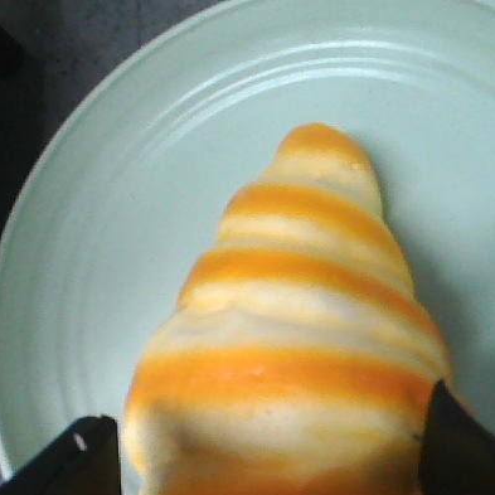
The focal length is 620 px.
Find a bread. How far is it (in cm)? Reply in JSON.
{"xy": [281, 387], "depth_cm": 12.3}
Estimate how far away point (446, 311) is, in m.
0.18
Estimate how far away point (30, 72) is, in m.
0.28
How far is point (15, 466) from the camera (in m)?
0.18
